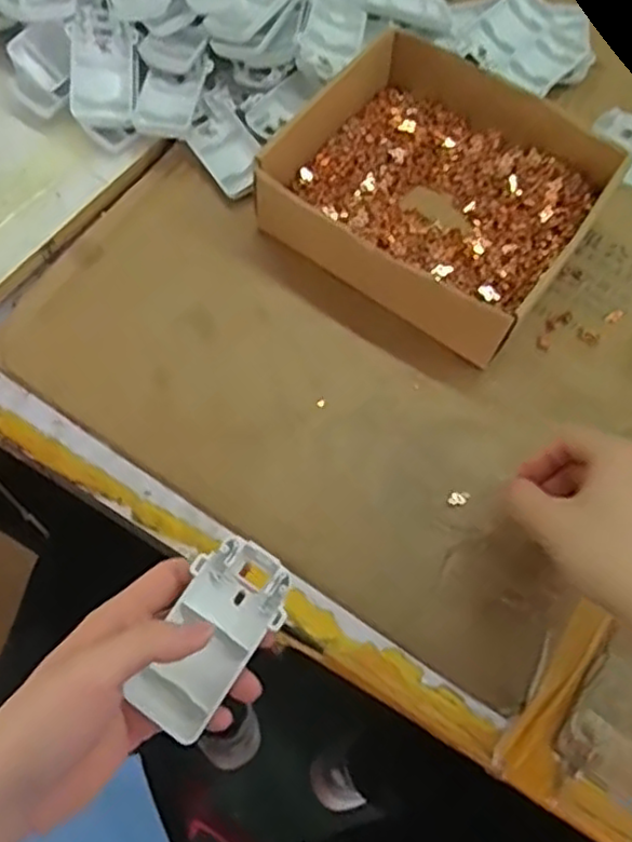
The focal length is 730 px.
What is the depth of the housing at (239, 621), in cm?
36.0
